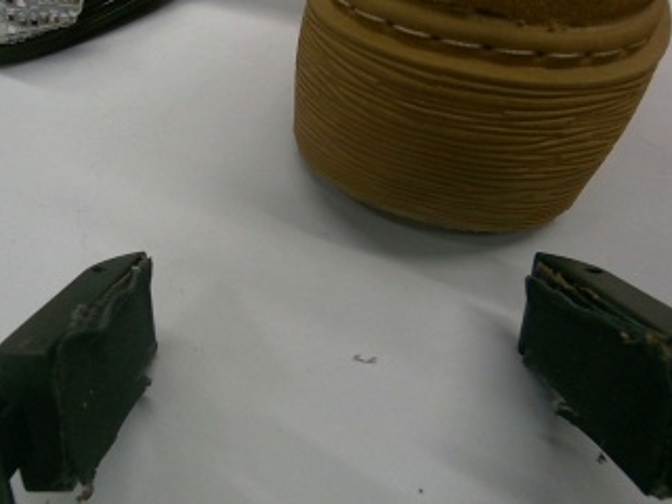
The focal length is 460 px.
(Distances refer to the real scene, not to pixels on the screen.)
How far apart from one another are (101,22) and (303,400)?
0.576 feet

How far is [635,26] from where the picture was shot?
9.3cm

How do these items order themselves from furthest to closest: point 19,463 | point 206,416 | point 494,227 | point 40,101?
point 40,101, point 494,227, point 206,416, point 19,463

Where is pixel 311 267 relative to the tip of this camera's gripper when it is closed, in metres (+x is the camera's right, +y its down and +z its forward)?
(-0.005, -0.002, 0.002)

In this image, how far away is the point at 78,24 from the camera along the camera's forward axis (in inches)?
6.77

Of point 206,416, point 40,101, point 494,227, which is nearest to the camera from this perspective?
point 206,416

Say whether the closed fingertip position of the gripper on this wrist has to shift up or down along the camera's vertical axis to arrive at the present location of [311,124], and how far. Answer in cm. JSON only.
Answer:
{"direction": "up", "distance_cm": 3.8}

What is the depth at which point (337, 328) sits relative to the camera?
0.105m

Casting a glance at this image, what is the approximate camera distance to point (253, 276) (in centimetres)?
11.2

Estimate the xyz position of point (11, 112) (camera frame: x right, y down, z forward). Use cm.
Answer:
(-11.1, -4.8, 14.6)

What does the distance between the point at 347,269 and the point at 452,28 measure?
0.188 ft

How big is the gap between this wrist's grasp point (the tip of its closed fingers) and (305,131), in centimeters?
3.8

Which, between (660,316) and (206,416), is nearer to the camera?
(660,316)

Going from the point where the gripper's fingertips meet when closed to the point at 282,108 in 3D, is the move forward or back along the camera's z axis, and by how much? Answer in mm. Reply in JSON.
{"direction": "forward", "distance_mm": 41}

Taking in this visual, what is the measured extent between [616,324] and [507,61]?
0.165 ft

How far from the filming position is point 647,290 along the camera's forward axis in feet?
0.382

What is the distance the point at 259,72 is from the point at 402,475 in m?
0.141

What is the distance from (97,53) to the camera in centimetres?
17.0

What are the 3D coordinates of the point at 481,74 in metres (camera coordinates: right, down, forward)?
(0.027, -0.033, 0.088)

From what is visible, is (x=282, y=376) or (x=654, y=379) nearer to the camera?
(x=654, y=379)

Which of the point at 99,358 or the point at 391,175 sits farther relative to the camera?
the point at 391,175

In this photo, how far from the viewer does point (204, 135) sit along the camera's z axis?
0.470 feet

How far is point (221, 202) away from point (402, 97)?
59 mm

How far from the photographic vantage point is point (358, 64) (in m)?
0.096

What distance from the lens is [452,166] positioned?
0.100 metres

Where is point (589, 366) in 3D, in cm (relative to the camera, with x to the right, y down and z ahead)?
(3.9, 1.8, 7.5)

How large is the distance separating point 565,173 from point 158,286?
0.097 meters
